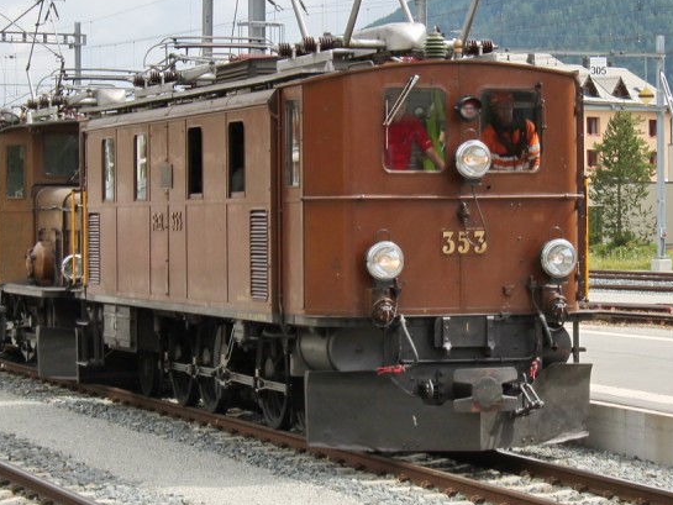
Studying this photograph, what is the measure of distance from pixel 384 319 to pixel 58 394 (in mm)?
8554

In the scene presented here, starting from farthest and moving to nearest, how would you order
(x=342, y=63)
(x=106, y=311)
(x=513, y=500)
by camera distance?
(x=106, y=311) > (x=342, y=63) > (x=513, y=500)

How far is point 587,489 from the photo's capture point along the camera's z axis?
12397 millimetres

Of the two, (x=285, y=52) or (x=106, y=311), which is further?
(x=106, y=311)

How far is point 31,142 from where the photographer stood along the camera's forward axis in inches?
923

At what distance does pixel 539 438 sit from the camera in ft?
45.0

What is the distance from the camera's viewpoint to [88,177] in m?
19.6

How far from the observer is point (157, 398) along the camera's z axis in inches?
744

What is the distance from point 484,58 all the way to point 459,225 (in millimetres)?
1529

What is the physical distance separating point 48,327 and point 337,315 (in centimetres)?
878

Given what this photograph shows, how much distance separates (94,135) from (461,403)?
760cm

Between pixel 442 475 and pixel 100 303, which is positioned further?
pixel 100 303

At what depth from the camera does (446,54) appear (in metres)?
13.9

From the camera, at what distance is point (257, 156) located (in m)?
14.2

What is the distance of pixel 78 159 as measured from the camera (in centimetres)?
2274

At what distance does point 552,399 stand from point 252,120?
3.56m

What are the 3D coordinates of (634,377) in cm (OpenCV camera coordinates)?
(324, 136, 1763)

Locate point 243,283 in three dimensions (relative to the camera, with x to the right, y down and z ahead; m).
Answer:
(-0.82, 0.27, 14.63)

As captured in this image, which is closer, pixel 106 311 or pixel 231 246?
pixel 231 246

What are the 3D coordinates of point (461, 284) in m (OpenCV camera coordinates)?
(1.04, 0.27, 13.57)

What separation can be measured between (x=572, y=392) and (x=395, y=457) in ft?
5.70

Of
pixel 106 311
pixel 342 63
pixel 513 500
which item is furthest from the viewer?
pixel 106 311

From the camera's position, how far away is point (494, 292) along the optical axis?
1369 centimetres
